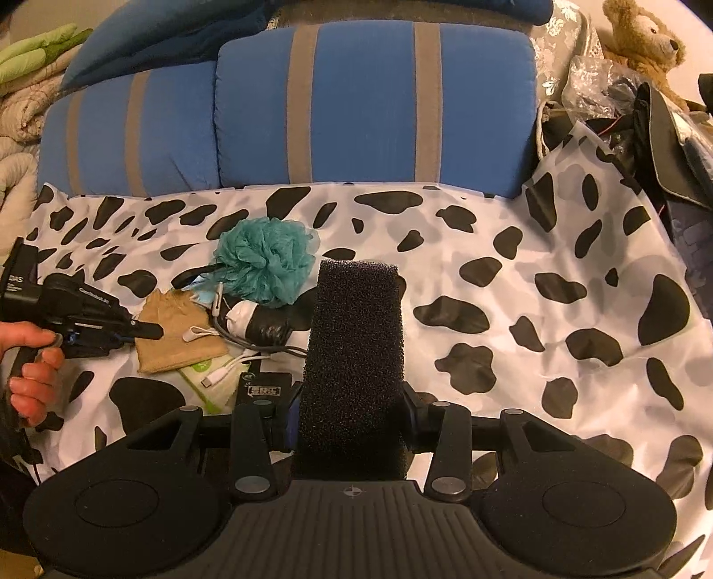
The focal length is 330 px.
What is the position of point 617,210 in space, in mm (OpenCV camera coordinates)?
(349, -129, 321)

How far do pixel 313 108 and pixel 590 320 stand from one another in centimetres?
52.1

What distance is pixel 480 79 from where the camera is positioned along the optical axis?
1.360ft

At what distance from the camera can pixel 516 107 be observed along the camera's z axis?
1.395ft

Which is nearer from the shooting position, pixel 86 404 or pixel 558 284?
pixel 86 404

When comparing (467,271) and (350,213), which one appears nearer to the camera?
(467,271)

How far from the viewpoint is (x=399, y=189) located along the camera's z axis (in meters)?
0.53

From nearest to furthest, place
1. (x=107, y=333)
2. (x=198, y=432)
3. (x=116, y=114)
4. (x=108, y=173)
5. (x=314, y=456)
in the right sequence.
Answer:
(x=198, y=432), (x=314, y=456), (x=107, y=333), (x=116, y=114), (x=108, y=173)

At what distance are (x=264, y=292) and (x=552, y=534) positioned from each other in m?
0.35

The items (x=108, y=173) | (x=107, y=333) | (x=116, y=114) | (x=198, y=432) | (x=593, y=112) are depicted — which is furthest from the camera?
(x=108, y=173)

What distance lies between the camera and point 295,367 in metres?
0.33

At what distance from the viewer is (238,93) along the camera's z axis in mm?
495

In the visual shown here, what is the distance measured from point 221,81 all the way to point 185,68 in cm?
11.9

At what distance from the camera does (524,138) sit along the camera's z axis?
44.7 centimetres

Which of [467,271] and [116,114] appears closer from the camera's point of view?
[467,271]

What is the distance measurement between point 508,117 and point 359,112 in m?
0.25

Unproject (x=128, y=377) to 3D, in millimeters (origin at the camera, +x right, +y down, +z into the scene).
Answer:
(-257, 80, 315)

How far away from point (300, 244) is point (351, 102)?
0.975 ft

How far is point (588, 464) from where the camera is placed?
55 mm

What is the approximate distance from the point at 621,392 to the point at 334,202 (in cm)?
48.9

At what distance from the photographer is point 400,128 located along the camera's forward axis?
0.48m

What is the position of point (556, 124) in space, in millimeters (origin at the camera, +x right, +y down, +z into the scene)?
(338, -304, 412)

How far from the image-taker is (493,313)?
359 mm
